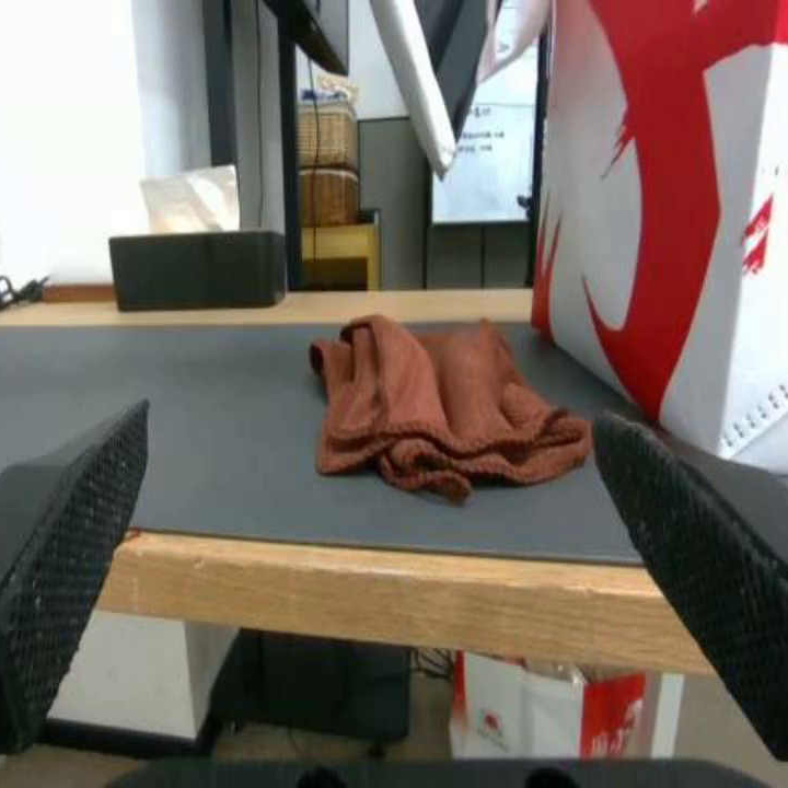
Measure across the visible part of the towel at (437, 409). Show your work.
Actual span: about 12.5 cm
Edge pixels: (329, 406), (569, 414)
Apparent span = sqrt((569 - 329)^2 + (414 - 406)^2) = 240 px
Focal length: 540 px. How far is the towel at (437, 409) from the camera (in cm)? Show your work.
Depth = focal length * actual span / apparent span = 540 * 12.5 / 240 = 28.1 cm
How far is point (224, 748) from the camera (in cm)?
115.7
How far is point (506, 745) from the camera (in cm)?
95.1
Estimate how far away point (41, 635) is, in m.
0.081
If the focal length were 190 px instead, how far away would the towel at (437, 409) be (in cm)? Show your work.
Depth = focal length * actual span / apparent span = 190 * 12.5 / 240 = 9.9 cm
